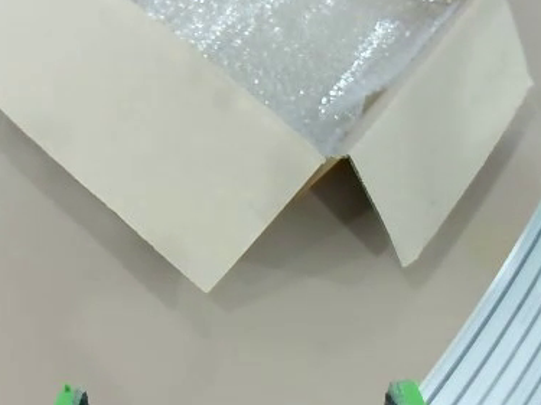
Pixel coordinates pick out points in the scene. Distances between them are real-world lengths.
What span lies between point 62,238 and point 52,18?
6.67 inches

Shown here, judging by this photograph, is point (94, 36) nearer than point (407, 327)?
Yes

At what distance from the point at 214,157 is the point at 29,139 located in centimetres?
17.0

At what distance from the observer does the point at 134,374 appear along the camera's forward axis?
14.56 inches

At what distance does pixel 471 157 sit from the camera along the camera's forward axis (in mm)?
417

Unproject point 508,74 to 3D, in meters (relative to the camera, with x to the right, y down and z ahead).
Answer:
(0.217, -0.119, 0.434)

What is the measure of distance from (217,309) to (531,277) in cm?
45.0

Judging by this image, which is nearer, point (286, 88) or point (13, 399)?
point (13, 399)

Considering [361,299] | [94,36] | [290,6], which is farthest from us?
[290,6]

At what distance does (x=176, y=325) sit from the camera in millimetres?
385

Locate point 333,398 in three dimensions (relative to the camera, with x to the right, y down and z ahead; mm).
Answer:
(53, 155, 395)

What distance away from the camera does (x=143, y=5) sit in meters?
0.429

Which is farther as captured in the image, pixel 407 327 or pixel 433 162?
pixel 407 327

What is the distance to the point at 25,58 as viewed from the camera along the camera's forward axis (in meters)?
0.355

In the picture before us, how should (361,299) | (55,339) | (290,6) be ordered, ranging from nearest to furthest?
(55,339), (361,299), (290,6)

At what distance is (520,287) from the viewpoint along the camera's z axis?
61.8cm

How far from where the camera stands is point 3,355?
352 millimetres

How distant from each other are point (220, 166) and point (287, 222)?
99 mm

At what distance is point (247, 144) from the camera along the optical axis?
1.100 feet

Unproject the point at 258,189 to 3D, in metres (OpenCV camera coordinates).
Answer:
(-0.007, -0.009, 0.341)

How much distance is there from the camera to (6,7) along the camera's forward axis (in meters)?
0.348

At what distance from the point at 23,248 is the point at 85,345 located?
0.091 meters

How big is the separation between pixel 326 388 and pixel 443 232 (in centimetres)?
17.1
